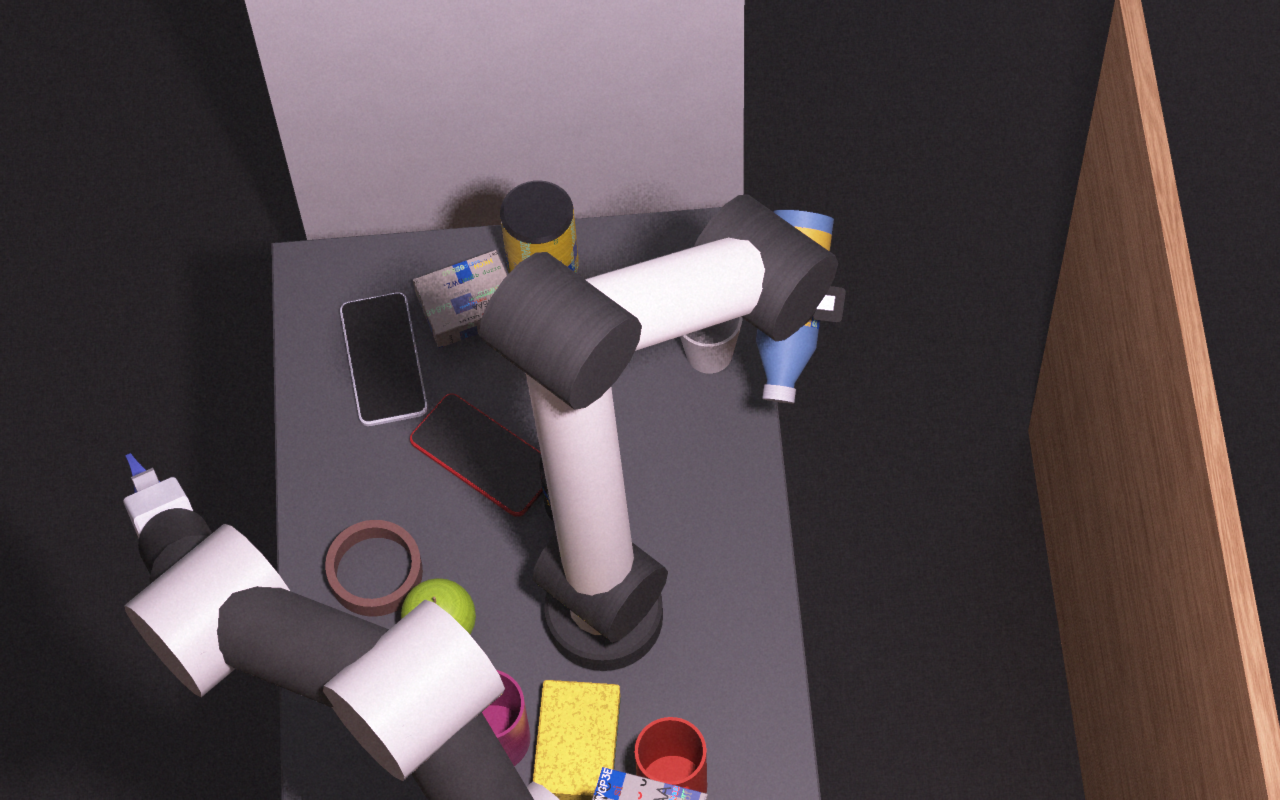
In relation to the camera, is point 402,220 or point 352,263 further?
point 402,220

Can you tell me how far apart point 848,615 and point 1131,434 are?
2.242 ft

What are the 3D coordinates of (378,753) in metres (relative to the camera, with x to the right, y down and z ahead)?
(-0.213, 0.288, 2.318)

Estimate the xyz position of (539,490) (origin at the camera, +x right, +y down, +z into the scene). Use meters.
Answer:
(-0.100, 0.090, 2.822)

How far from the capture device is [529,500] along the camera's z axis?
2817 mm

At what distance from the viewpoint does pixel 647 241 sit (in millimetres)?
2960

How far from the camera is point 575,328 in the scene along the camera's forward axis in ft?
7.15

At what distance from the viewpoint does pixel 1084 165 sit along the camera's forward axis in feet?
9.72

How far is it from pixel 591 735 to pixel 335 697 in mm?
436

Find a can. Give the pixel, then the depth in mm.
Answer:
[539, 224], 2845 mm

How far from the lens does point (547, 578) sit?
8.713 feet

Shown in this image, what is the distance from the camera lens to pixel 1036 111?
3.74 metres

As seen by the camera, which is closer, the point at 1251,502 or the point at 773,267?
the point at 773,267

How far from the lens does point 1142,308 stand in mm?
2703

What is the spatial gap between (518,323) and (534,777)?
0.62 m

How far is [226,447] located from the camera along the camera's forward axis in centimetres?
354.5

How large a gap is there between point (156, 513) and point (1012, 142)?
1561 mm

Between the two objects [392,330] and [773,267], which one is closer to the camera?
[773,267]

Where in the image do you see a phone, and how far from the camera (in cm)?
(383, 359), 289.5 cm
